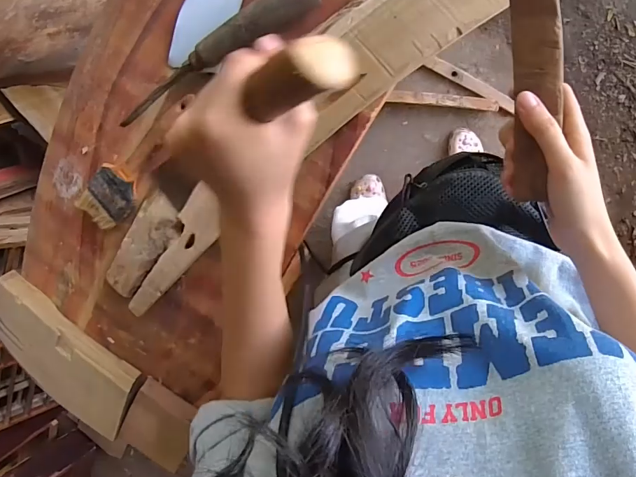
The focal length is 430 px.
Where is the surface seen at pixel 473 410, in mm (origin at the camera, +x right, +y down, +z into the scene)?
(81, 89, 201)

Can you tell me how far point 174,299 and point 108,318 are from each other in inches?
4.15

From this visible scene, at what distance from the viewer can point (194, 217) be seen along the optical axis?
39.6cm

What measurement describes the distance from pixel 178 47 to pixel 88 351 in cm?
35.3

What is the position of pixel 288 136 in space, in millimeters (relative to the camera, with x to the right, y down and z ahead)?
(-17, -57, 234)

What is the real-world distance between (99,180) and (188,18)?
0.612 ft

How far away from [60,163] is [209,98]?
33.7cm

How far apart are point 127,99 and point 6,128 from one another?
1.35 m

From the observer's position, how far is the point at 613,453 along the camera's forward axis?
5.57 inches

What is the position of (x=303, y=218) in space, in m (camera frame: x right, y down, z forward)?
(-0.014, -0.018, 0.400)

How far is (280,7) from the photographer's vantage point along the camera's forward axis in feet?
1.07

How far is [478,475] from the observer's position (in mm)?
173

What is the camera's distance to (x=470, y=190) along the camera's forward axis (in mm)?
364

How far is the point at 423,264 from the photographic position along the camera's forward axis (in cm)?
34.4

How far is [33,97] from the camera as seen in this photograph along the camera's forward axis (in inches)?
41.42

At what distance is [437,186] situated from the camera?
378 mm

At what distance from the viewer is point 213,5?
36.3 centimetres

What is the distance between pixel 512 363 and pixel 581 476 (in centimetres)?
7.5
